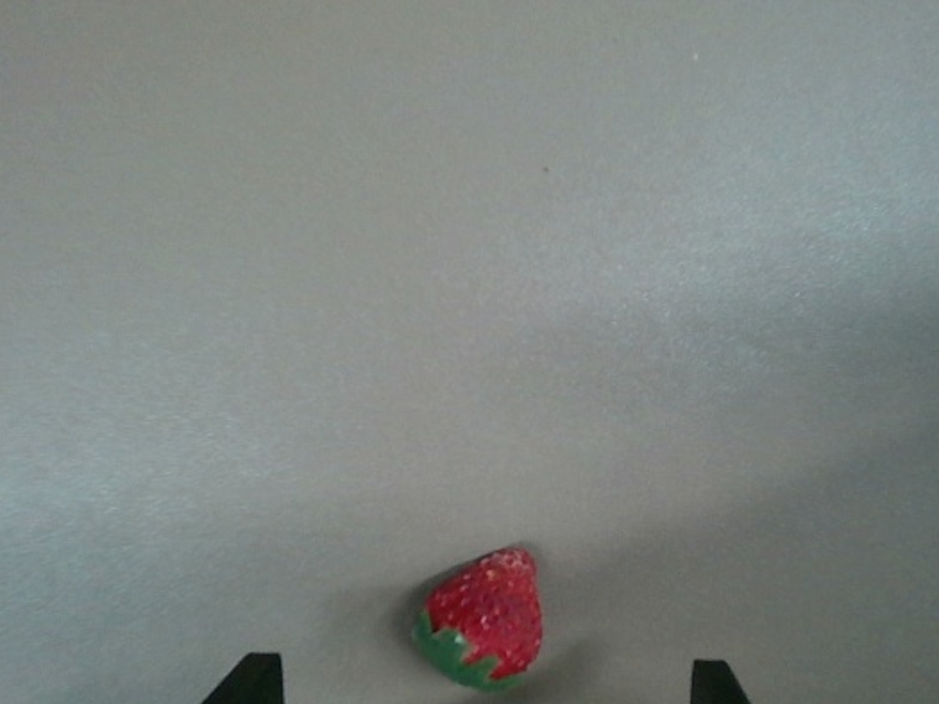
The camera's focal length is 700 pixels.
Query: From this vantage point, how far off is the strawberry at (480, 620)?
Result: 17.0 centimeters
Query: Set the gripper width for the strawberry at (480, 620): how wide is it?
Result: 3.1 centimeters
